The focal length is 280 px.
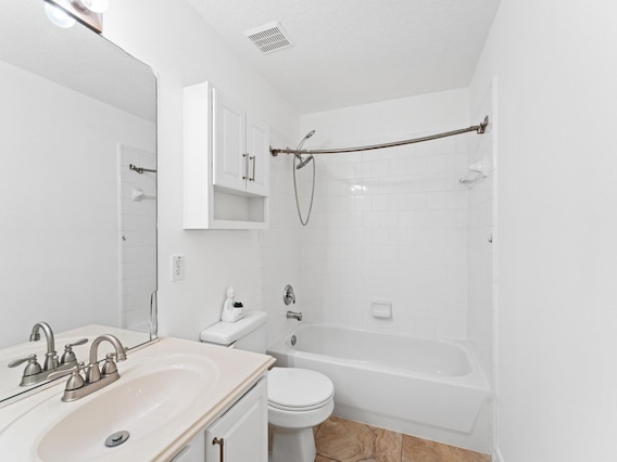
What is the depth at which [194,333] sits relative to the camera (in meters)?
1.47

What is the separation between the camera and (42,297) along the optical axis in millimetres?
869

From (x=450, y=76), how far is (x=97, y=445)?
281 cm

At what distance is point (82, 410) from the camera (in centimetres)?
79

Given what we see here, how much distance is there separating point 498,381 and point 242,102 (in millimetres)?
2295

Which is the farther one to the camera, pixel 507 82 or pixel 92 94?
pixel 507 82

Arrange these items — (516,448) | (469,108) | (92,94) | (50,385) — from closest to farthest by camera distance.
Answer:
(50,385) → (92,94) → (516,448) → (469,108)

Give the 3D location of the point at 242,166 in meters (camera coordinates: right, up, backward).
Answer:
(-0.38, 0.38, -1.62)

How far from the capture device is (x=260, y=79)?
2.11m

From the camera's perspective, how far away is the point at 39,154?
33.5 inches

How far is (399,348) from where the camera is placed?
2.43 meters

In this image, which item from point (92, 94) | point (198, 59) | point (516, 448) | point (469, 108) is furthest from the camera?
point (469, 108)

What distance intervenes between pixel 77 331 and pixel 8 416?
287mm

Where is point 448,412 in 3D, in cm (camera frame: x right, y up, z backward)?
(84, -110, -166)

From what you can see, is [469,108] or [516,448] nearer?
[516,448]

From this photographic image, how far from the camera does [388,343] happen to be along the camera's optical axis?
97.1 inches

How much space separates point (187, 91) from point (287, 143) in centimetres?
122

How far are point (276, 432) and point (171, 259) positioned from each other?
114 cm

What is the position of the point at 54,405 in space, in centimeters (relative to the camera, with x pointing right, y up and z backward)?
(-71, -49, -78)

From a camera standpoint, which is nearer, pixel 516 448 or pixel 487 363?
pixel 516 448

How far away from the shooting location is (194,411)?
30.0 inches

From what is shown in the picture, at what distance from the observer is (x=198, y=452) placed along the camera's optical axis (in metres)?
0.76

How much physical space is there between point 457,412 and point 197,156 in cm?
208
